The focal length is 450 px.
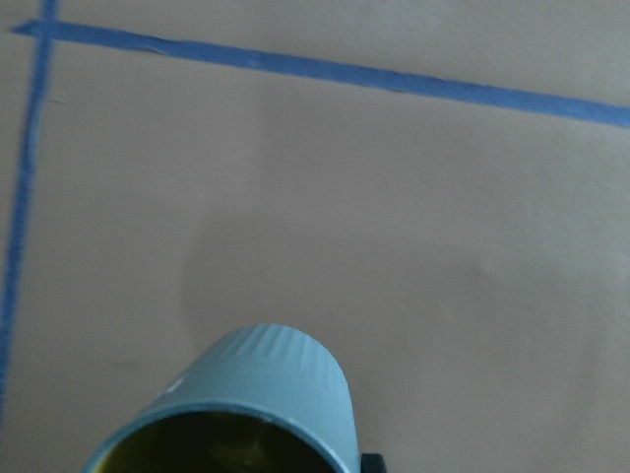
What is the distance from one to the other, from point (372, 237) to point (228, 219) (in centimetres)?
7.7

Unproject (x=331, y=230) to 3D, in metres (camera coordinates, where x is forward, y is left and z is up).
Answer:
(0.240, -0.008, 0.003)

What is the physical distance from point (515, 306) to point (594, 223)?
0.194ft

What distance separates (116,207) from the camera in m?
0.244

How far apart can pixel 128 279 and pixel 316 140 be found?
12.5 cm

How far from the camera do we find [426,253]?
23.8 cm

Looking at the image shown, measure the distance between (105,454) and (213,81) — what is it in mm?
183

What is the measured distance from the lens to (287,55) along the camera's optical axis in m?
0.239

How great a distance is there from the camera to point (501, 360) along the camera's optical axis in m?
0.237

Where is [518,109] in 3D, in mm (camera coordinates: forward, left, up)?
(235, -104, 65)

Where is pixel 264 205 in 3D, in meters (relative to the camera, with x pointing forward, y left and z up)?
(0.241, 0.028, 0.016)

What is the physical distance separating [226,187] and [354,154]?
0.070m

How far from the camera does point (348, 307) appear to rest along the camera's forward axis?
24.0cm

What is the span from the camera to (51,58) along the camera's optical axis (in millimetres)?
244

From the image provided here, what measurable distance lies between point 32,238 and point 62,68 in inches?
3.67

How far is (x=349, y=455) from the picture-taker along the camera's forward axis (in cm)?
12.2

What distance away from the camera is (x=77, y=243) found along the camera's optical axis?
245 millimetres

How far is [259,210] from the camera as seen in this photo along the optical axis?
24.1 cm
